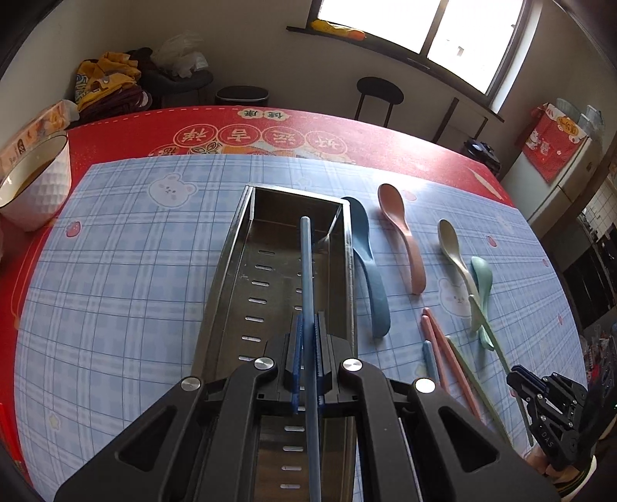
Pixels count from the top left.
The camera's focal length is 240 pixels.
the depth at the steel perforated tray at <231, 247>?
16.3 cm from the camera.
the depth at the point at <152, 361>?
13.7 cm from the camera.
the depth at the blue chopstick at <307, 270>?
14.0 cm from the camera.
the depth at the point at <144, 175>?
24.2 cm from the camera.
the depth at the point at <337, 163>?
33.4 cm from the camera.
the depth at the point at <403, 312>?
20.8 cm from the camera.
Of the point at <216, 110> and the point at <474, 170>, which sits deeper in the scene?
It's the point at <474, 170>.
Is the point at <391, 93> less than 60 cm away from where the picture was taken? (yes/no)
No.
